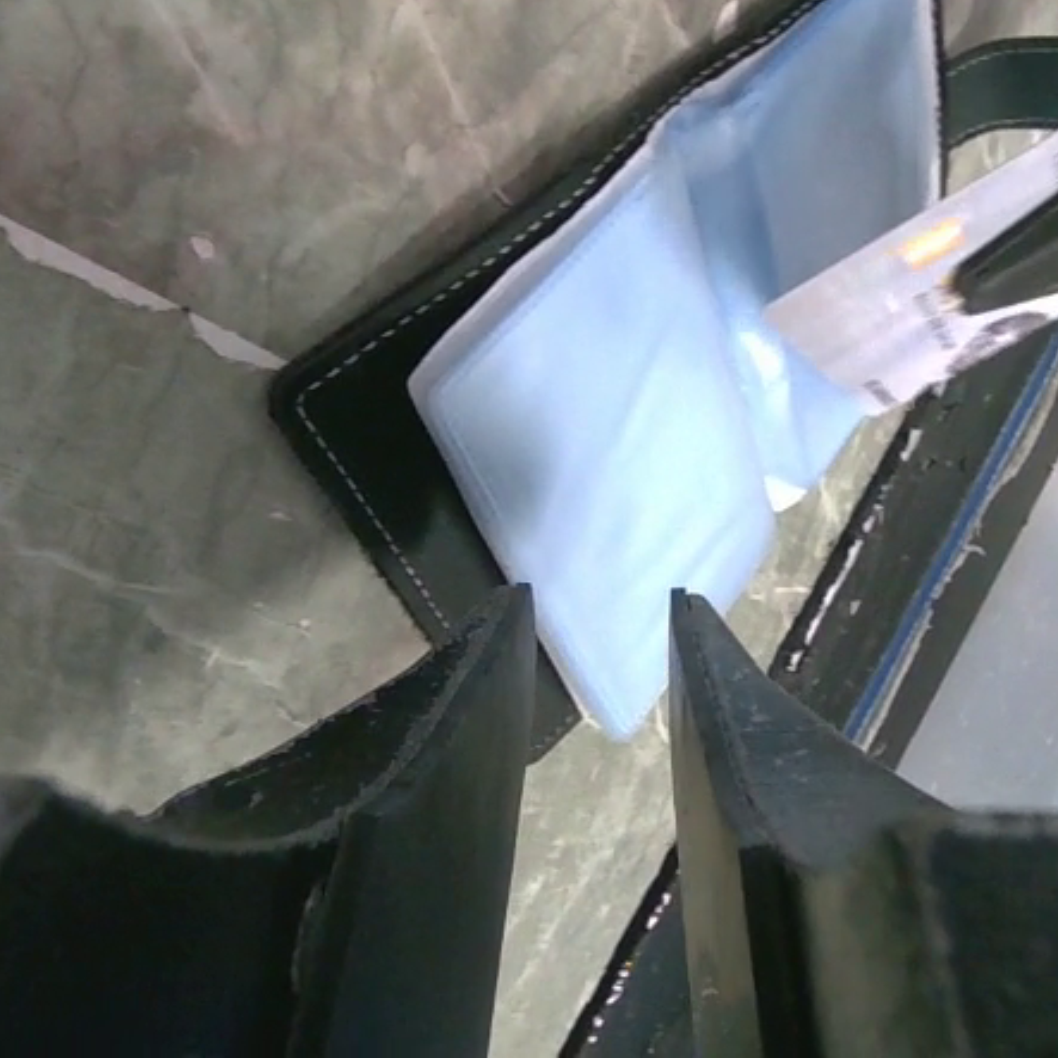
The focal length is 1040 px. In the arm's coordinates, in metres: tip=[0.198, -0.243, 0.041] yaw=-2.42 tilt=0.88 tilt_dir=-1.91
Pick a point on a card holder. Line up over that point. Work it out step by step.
Card holder: at (359, 450)
Going straight down, the gripper lands at: (488, 547)
Offset right in the image ≈ -0.017 m
Offset up in the image ≈ 0.022 m
Image right, in the arm's axes = (cos(yaw), sin(yaw)) = (cos(-2.42), sin(-2.42)) = (-0.751, -0.661)
Image up, in the arm's axes = (-sin(yaw), cos(yaw)) = (0.661, -0.751)
Move = offset right × image right + offset up × image up = -0.017 × (-0.751, -0.661) + 0.022 × (0.661, -0.751) = (0.027, -0.005) m
New position = tip + move = (0.198, -0.243) + (0.027, -0.005) = (0.225, -0.248) m
Length of the move = √(0.027² + (-0.005)²) = 0.027 m
Already lined up (within 0.02 m)? 0.027 ≥ 0.02, so no
